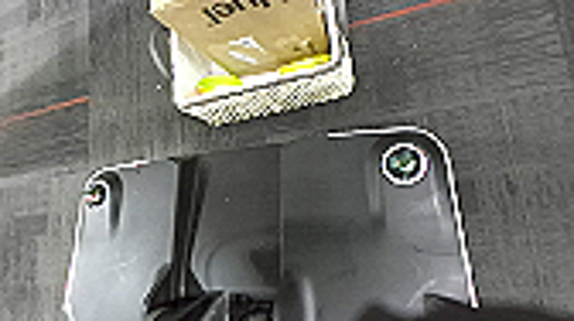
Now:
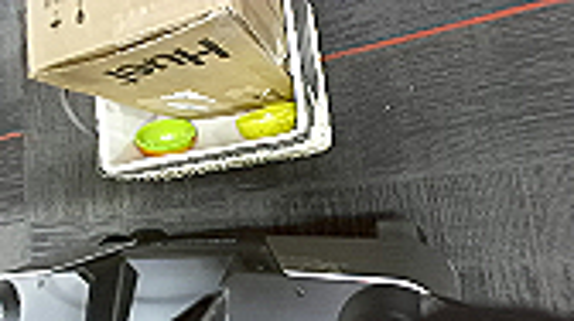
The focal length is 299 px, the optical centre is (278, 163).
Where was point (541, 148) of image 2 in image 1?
[516, 84]
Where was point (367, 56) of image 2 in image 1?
[381, 23]
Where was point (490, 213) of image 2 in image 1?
[478, 135]
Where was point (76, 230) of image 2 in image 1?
hidden
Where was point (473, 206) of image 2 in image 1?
[465, 131]
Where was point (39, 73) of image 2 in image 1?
[159, 8]
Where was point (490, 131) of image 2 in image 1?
[476, 74]
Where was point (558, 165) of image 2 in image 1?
[529, 96]
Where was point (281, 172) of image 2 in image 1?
[311, 115]
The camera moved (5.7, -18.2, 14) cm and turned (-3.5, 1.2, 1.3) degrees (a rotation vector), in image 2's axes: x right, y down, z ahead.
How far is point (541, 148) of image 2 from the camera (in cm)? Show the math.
Same point in image 1: (516, 84)
Lens distortion: small
Corrected for the turn = (516, 84) rotated by (3.5, -1.2, -1.3) degrees = (508, 60)
Disparity in y = 60 − 148 = -88 px
Pixels from centre = 60 − 163 = -103 px
Depth = (focal length × move down − pixels from centre × move ahead) / disparity = (299 × (-18.2) − (-103) × 14) / (-88) = (-5441.8 − (-1442)) / (-88) = -3999.8 / (-88) = 45.5 cm
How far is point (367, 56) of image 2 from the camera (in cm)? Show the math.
Same point in image 1: (381, 23)
Lens distortion: small
Corrected for the turn = (381, 23) rotated by (3.5, -1.2, -1.3) degrees = (374, -1)
Disparity in y = -1 − 56 = -57 px
Pixels from centre = -1 − 163 = -164 px
Depth = (focal length × move down − pixels from centre × move ahead) / disparity = (299 × (-18.2) − (-164) × 14) / (-57) = (-5441.8 − (-2296)) / (-57) = -3145.8 / (-57) = 55.2 cm
